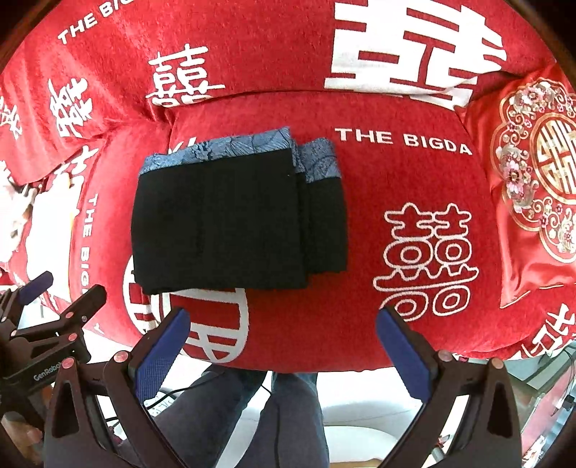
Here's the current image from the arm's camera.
In this picture, how far from the camera is the folded black pants at pixel <230, 223>? Use a full sentence.
Answer: The folded black pants at pixel <230, 223> have a depth from the camera of 249 mm.
Tell me the distance from the viewpoint to the spot at <374, 122>. Use a full sentence.
Answer: Measured from the camera, the spot at <374, 122> is 314 mm away.
Of the spot at <123, 113> and the spot at <270, 237>, which has the smaller depth? Use a full sentence.
Answer: Comparing the spot at <123, 113> and the spot at <270, 237>, the smaller distance from the camera belongs to the spot at <270, 237>.
